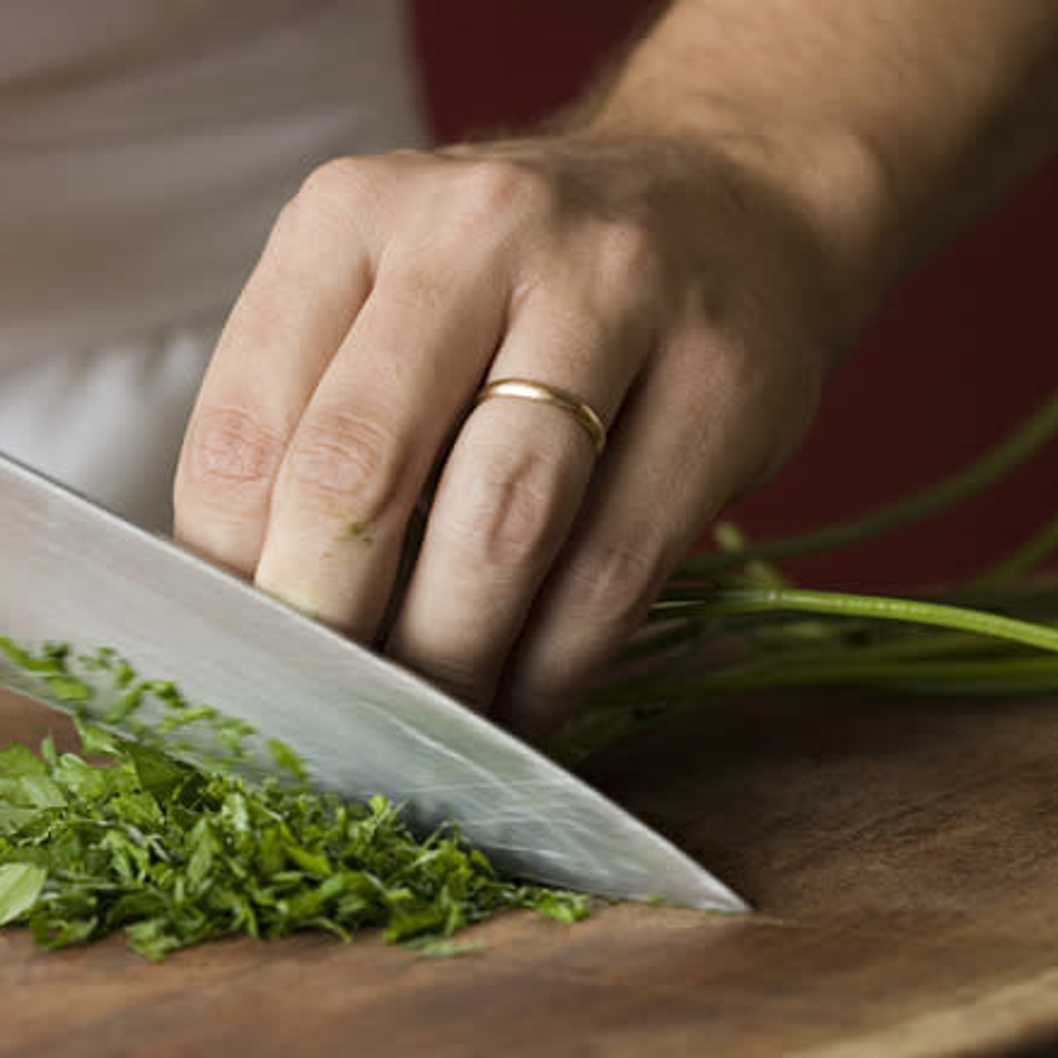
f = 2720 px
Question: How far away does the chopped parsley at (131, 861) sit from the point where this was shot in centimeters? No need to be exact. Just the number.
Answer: 42

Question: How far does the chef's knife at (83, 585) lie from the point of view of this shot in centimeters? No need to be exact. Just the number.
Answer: 45

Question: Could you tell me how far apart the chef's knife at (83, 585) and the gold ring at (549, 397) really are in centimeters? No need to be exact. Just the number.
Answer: 8

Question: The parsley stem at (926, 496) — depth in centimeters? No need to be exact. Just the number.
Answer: 57

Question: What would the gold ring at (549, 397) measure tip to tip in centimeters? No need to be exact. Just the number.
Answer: 2

